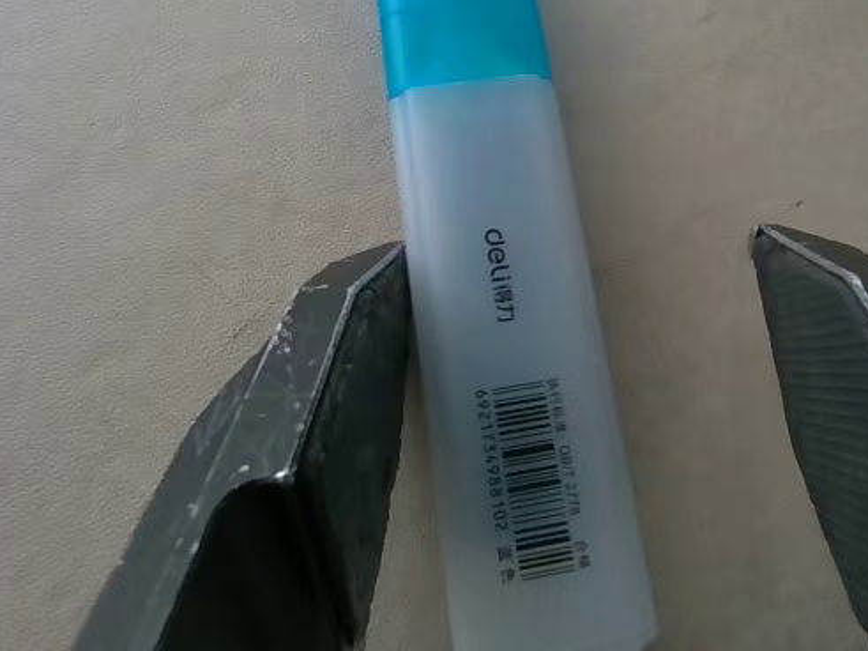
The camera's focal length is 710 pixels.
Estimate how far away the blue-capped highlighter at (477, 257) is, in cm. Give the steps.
Actual size ≈ 2.4 cm
Edge pixels: (408, 265), (583, 245)
Apparent size = sqrt((583 - 408)^2 + (265 - 245)^2) = 176 px
Distance from the camera = focal length * actual size / apparent size = 710 * 2.4 / 176 = 9.7 cm
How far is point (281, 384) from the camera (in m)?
0.07
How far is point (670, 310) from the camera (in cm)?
10.9
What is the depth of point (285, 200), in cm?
10.8
